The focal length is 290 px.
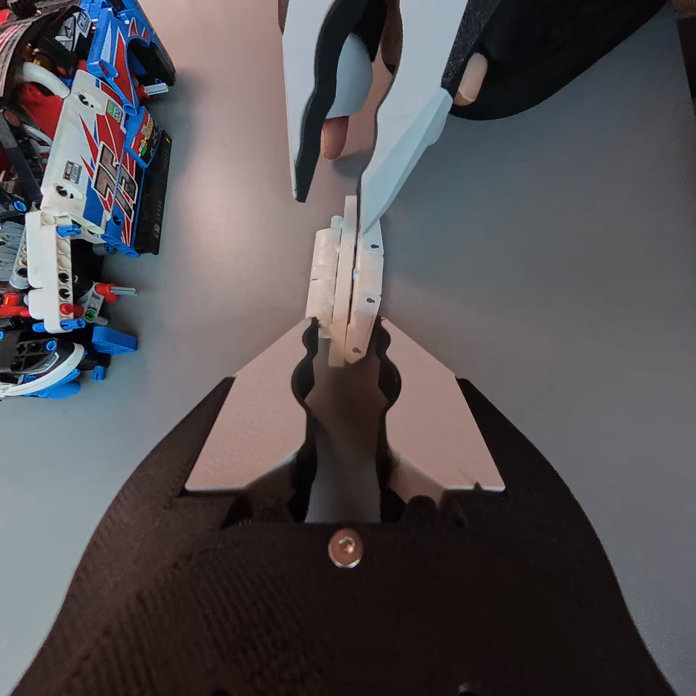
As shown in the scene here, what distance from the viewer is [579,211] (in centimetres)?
15.8

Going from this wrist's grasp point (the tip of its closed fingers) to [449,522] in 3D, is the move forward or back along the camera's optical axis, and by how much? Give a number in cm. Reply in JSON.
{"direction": "back", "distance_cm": 8.8}

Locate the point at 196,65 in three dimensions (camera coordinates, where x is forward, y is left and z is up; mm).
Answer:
(232, 120, 225)

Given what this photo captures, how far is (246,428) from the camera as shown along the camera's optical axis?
0.252 feet

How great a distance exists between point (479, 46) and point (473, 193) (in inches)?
2.70

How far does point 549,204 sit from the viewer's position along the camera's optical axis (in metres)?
0.16

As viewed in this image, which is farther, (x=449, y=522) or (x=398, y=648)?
(x=449, y=522)

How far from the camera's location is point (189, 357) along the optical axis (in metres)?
0.17

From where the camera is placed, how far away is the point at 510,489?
0.207 ft

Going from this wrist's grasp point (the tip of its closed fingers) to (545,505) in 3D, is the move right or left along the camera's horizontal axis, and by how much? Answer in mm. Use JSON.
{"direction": "right", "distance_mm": 41}

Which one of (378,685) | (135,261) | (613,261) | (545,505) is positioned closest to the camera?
(378,685)

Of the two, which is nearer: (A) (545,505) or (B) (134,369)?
(A) (545,505)

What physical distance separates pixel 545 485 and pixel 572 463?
0.09 metres

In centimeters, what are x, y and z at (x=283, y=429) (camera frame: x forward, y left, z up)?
(7.7, 1.7, -2.1)

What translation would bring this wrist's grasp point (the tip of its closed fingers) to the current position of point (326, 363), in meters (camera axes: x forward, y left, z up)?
(0.003, 0.011, -0.023)

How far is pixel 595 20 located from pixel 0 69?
0.32m

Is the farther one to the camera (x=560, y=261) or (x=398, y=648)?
(x=560, y=261)

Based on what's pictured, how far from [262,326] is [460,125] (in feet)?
0.58

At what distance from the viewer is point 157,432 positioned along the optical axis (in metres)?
0.16

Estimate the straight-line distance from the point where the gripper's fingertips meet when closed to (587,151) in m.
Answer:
0.17

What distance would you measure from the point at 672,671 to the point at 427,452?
140 mm

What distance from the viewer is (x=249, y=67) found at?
0.22 meters

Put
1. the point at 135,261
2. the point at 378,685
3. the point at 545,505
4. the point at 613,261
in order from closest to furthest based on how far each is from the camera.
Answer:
the point at 378,685, the point at 545,505, the point at 613,261, the point at 135,261

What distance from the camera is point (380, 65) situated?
20.6 centimetres

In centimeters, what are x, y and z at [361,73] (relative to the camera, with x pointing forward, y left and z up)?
(15.6, -0.7, 14.7)

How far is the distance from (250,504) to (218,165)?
22.3 cm

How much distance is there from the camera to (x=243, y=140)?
205mm
